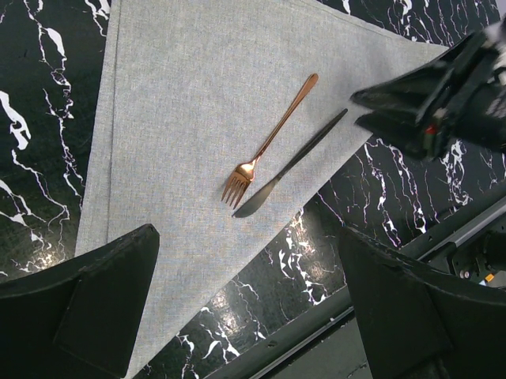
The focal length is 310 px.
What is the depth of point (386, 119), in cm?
35.3
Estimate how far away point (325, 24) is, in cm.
41.1
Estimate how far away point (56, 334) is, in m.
0.078
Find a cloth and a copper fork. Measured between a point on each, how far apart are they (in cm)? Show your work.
Cloth: at (202, 75), depth ~ 33.6 cm
Copper fork: at (241, 178), depth ~ 34.5 cm
Difference in the image plane ~ 12.0 cm
Depth difference = 34.5 - 33.6 = 0.9 cm
Straight-line distance = sqrt(difference in the image plane**2 + depth difference**2) = sqrt(12.0**2 + 0.9**2) = 12.0 cm
